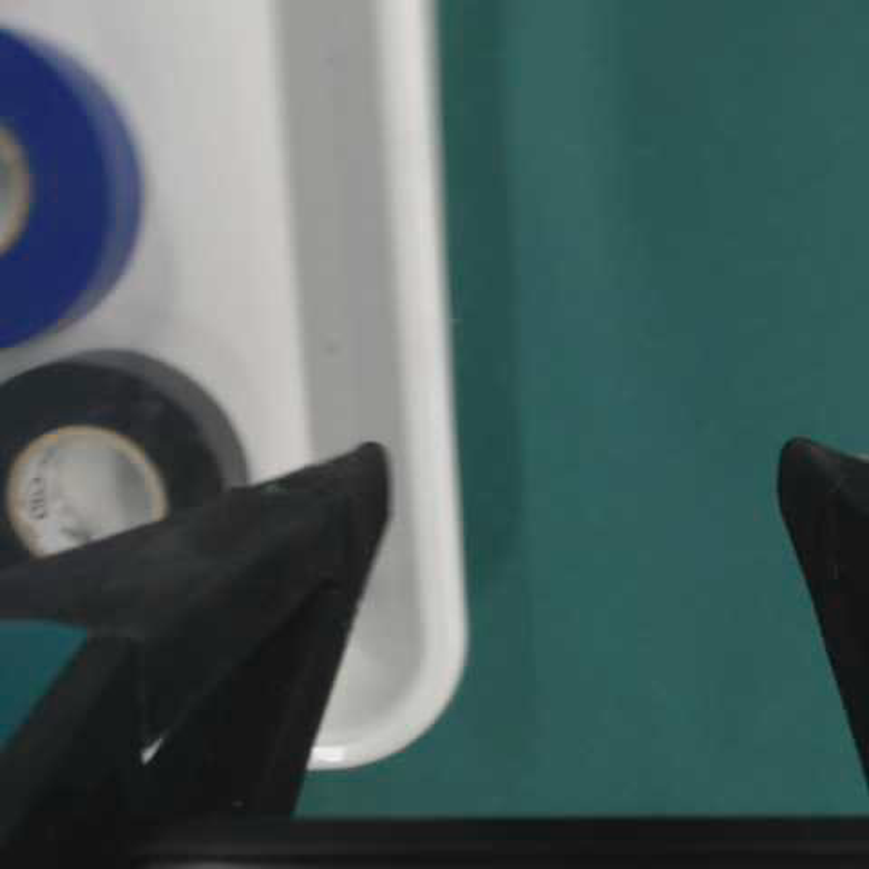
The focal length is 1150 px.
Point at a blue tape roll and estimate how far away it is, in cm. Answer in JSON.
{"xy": [69, 180], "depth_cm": 25.5}
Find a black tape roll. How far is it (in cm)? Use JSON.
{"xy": [122, 408], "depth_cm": 26.2}
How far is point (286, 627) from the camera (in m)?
0.140
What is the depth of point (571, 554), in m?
0.291
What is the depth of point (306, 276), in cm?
27.8
